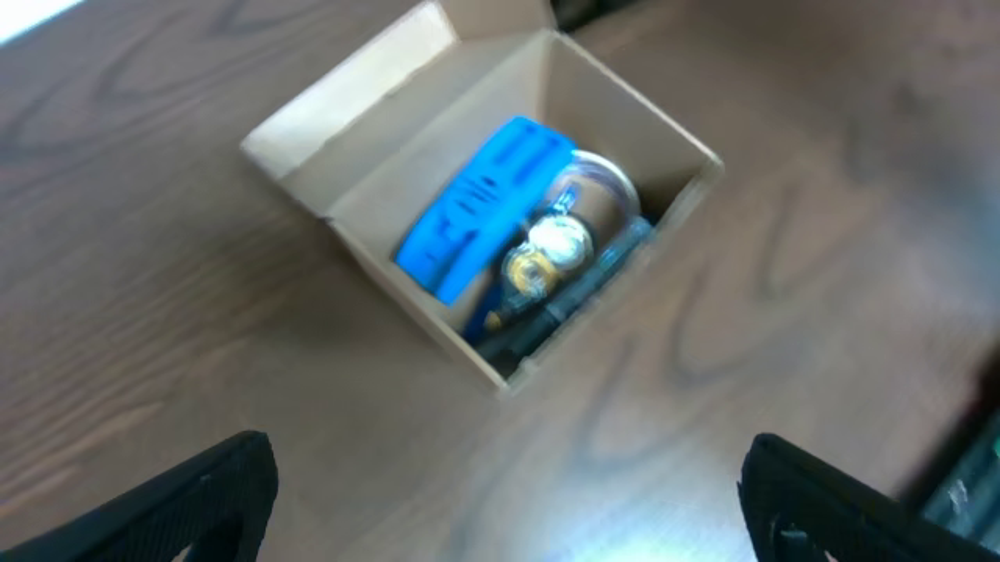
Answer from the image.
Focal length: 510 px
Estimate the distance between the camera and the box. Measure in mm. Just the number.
371
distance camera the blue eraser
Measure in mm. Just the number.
354
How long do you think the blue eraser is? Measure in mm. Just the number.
145
